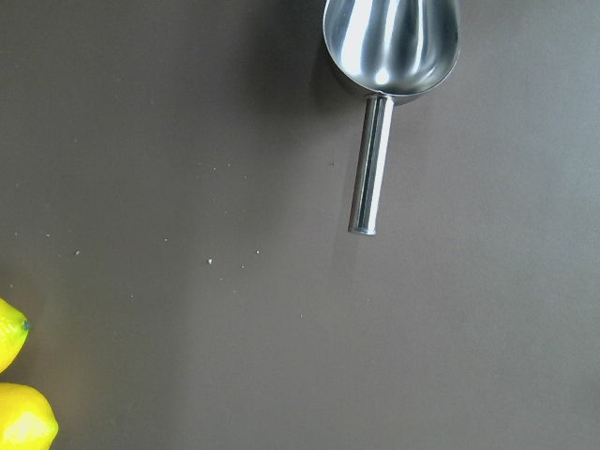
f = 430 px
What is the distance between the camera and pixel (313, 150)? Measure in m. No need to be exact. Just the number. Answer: 0.33
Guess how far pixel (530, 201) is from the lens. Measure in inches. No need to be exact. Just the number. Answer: 14
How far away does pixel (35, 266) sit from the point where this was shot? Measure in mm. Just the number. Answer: 320
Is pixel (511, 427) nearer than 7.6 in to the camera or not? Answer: no
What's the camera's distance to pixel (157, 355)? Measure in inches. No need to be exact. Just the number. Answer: 13
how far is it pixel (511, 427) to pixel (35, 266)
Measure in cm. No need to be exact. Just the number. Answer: 40
